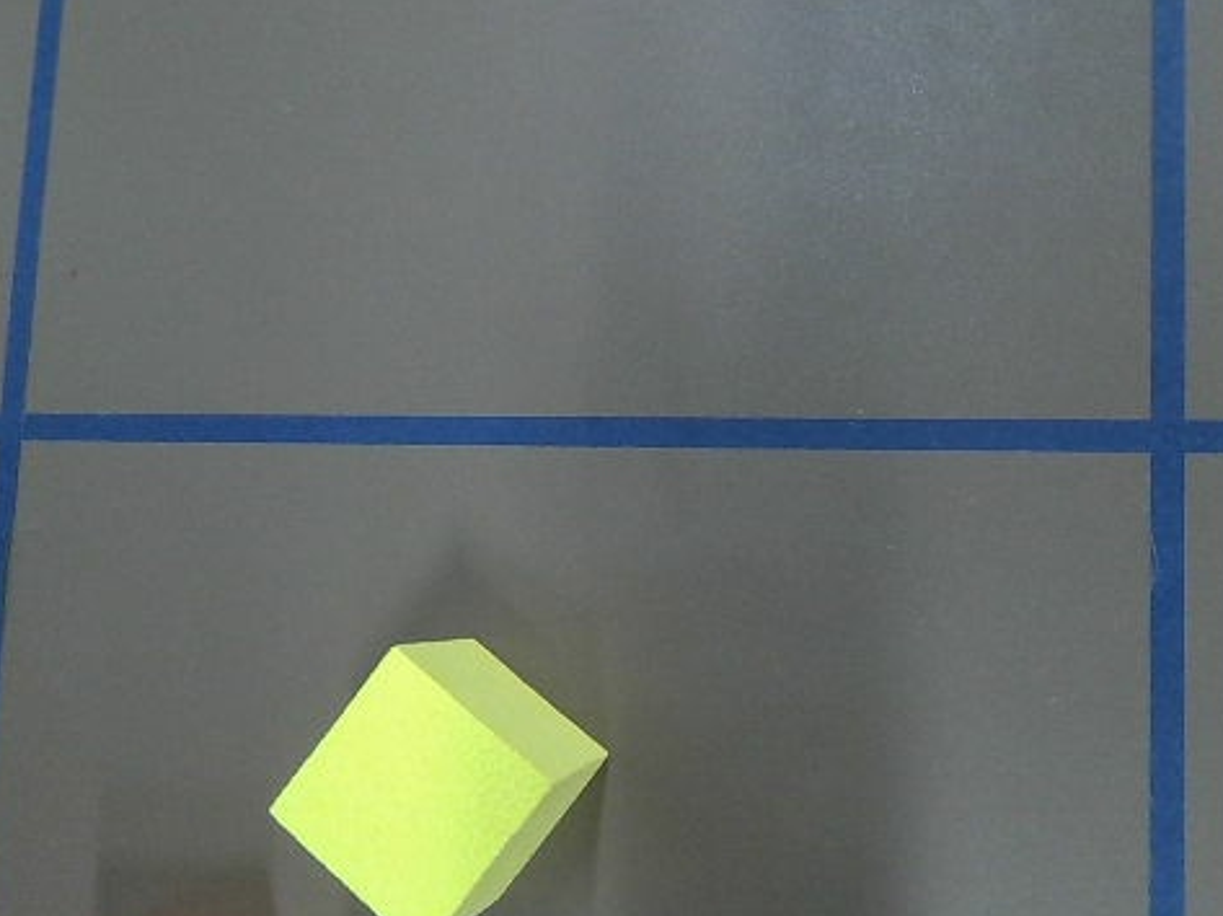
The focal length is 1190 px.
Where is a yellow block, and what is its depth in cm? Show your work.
Location: (448, 769)
Endpoints: (347, 887), (523, 680)
Size in pixels = √((523 − 347)² + (887 − 680)²) = 272 px
Actual size ≈ 8.1 cm
Distance from the camera = focal length × actual size / size in pixels = 1190 × 8.1 / 272 = 35.4 cm
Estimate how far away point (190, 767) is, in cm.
41.1
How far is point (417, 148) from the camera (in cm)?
41.7
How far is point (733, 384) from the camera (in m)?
0.39
